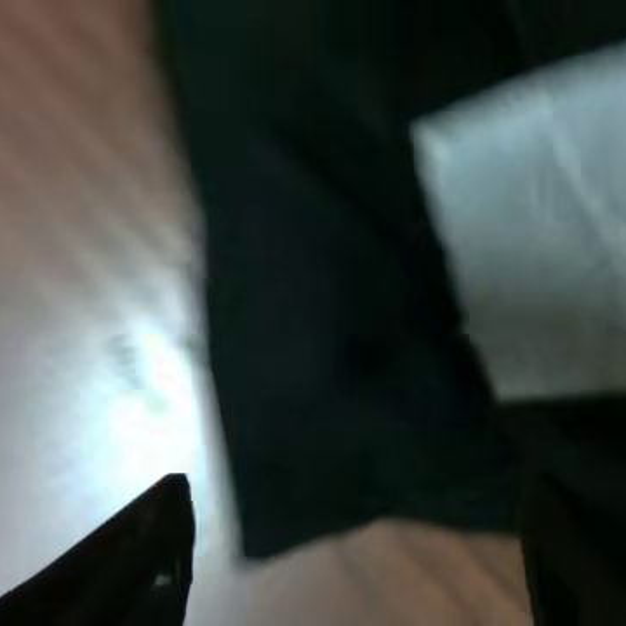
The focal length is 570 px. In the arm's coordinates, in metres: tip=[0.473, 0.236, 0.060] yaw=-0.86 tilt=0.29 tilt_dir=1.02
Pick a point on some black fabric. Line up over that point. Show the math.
Black fabric: pixel (322, 313)
Going straight down, the gripper lands at: (375, 398)
Error right in the picture ≈ -0.015 m
Error up in the picture ≈ 0.024 m
Picture right, in the arm's axes = (cos(yaw), sin(yaw)) = (cos(-0.86), sin(-0.86)) = (0.652, -0.758)
Picture up, in the arm's axes = (-sin(yaw), cos(yaw)) = (0.758, 0.652)
Move = error right · picture right + error up · picture up = -0.015 · (0.652, -0.758) + 0.024 · (0.758, 0.652) = (0.008, 0.027) m
Target = tip + move = (0.473, 0.236) + (0.008, 0.027) = (0.481, 0.263) m
Length of the move = √(0.008² + 0.027²) = 0.028 m
Lined up to begin with (within 0.02 m)? 0.028 ≥ 0.02, so no
